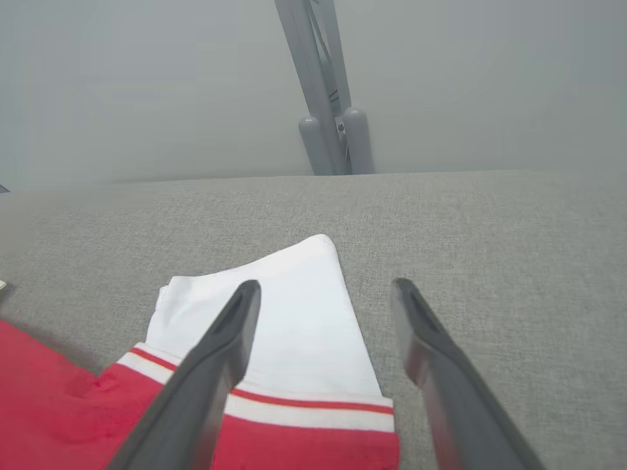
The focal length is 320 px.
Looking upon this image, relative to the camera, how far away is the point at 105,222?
31.5 cm

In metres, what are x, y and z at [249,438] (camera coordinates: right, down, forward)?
(-0.033, 0.102, 0.153)

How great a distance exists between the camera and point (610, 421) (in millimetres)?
127

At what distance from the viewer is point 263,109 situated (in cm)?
55.8

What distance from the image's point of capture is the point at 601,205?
200mm

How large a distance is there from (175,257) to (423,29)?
0.413 metres

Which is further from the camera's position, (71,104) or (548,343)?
(71,104)

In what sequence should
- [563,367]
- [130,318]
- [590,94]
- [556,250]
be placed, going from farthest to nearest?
[590,94] → [130,318] → [556,250] → [563,367]

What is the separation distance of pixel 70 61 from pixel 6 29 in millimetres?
97

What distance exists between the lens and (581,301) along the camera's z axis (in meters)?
0.163

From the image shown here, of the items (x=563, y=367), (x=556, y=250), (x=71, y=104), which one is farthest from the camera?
(x=71, y=104)

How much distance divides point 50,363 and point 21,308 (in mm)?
103

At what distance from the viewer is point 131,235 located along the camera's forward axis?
0.945ft

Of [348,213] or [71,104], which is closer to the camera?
[348,213]

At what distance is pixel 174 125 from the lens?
0.621m

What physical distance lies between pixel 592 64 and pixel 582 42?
1.36 inches

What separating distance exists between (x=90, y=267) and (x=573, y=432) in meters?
0.341

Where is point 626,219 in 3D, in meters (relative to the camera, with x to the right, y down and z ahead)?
(0.193, -0.010, 0.189)

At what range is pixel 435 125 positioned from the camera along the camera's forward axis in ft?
1.723

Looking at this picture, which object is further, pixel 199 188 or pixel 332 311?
pixel 199 188

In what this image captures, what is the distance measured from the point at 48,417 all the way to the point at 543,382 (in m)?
0.257

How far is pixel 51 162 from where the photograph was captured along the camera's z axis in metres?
0.779

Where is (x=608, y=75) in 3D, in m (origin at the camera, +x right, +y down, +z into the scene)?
(0.378, -0.206, 0.403)
